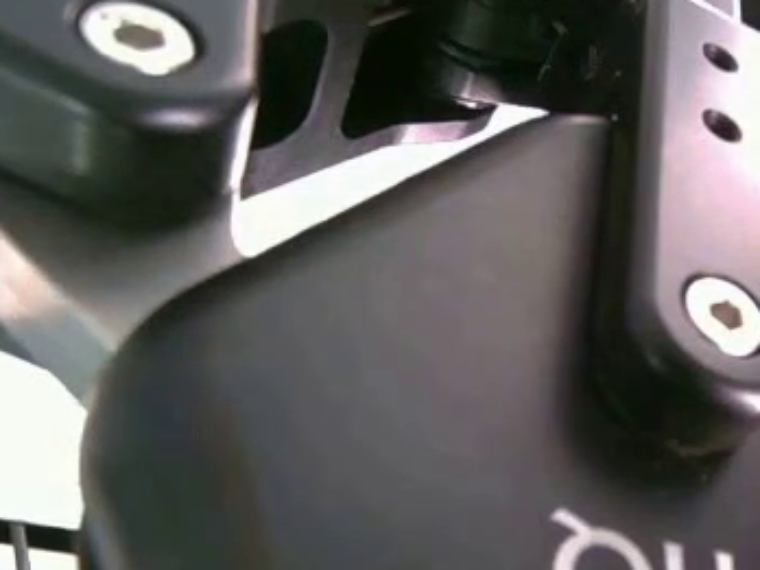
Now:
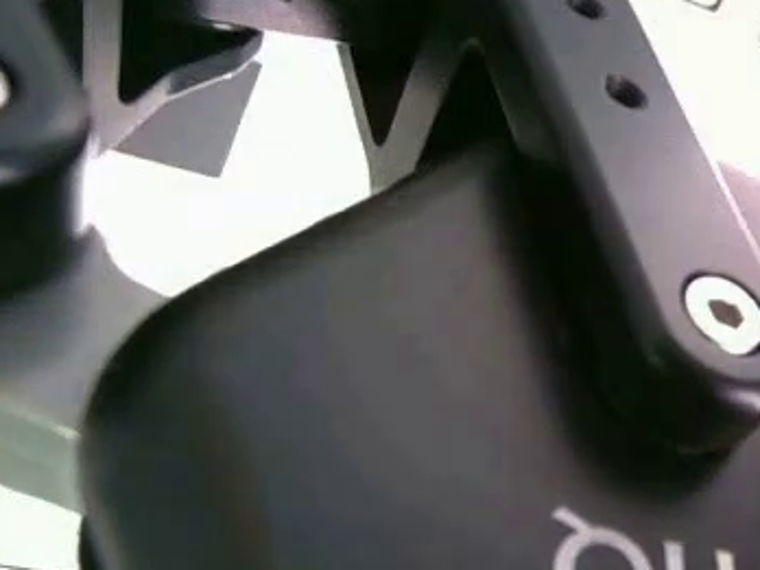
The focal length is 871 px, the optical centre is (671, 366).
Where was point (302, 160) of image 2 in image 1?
hidden
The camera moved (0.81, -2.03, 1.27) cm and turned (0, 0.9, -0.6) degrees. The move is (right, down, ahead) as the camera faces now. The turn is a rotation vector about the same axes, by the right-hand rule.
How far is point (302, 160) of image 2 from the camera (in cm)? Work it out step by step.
Match in image 1: hidden, so can't triangulate
Estimated depth ≈ 24.2 cm
